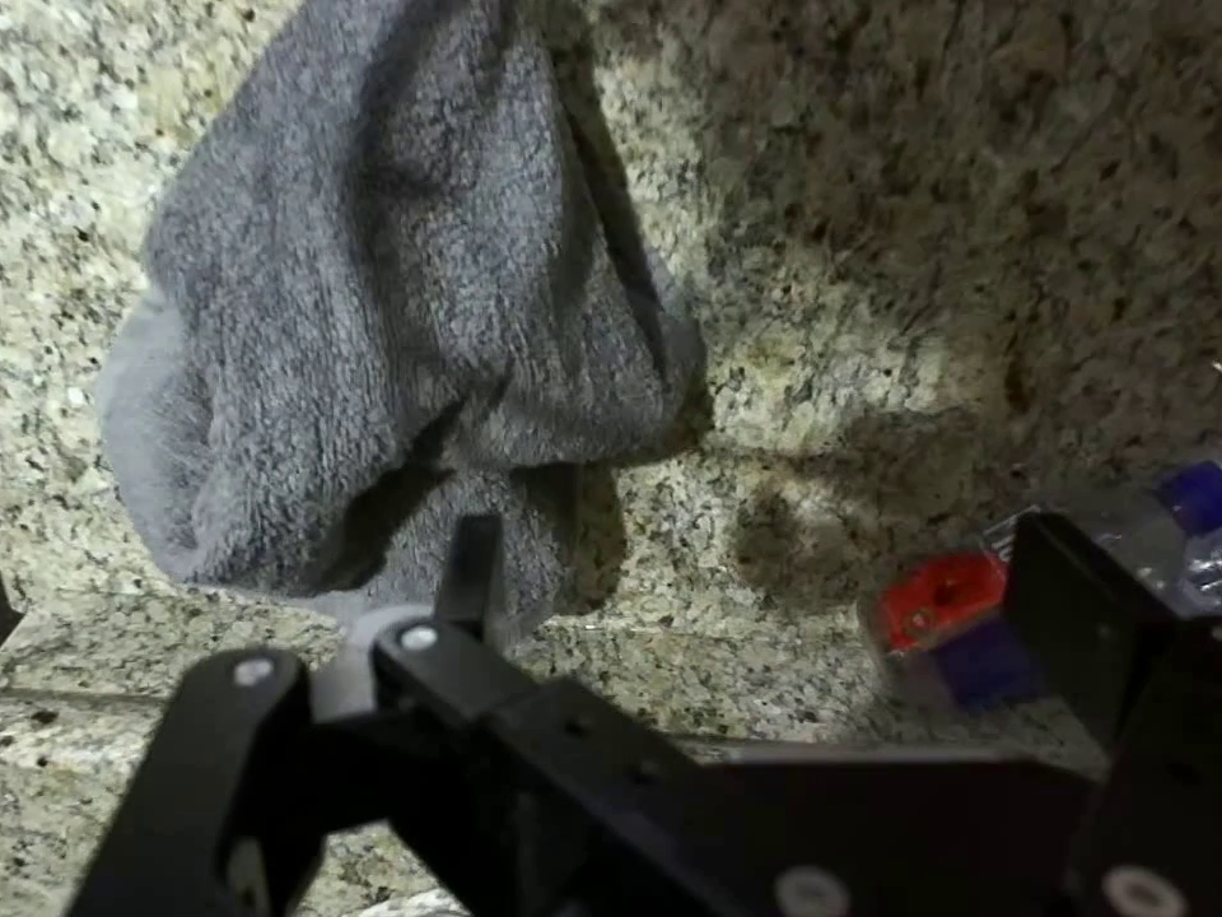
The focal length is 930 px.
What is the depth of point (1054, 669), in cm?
14.6
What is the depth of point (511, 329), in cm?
26.9
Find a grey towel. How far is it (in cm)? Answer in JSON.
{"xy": [378, 319], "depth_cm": 24.6}
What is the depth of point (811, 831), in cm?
8.0
